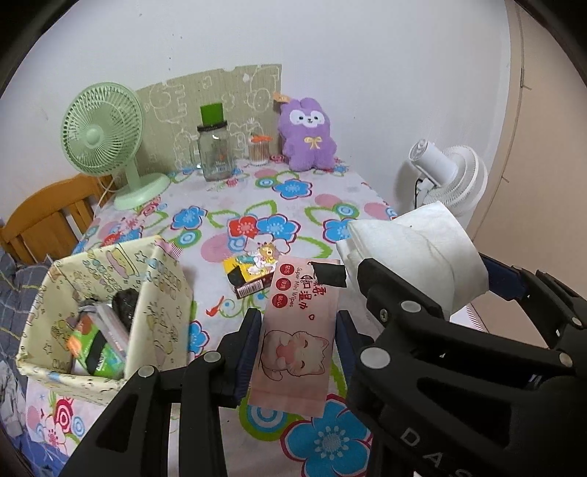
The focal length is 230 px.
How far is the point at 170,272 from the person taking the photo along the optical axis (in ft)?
0.655

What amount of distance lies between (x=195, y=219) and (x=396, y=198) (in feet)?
2.544

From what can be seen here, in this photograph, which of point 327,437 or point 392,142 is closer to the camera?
point 327,437

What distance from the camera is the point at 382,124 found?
61.8 cm

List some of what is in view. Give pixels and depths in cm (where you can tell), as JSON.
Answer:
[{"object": "flowered table", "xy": [294, 190], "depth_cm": 45.5}, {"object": "fabric storage box", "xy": [110, 305]}]

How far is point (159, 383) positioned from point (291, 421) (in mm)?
151

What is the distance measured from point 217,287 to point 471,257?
0.269 metres

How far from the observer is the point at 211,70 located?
41.3 cm

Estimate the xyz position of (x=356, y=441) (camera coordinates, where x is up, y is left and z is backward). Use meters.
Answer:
(-0.165, -0.055, -0.146)

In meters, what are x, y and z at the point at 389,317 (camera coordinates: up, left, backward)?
(-0.022, -0.034, -0.074)

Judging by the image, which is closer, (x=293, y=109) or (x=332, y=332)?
(x=332, y=332)

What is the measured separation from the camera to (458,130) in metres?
0.654

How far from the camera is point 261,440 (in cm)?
14.9

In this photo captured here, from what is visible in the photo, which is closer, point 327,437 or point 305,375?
point 305,375

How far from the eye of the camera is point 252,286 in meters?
0.257

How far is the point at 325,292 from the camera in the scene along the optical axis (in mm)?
127

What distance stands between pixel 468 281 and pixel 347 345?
76 millimetres

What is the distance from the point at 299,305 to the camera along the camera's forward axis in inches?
4.83
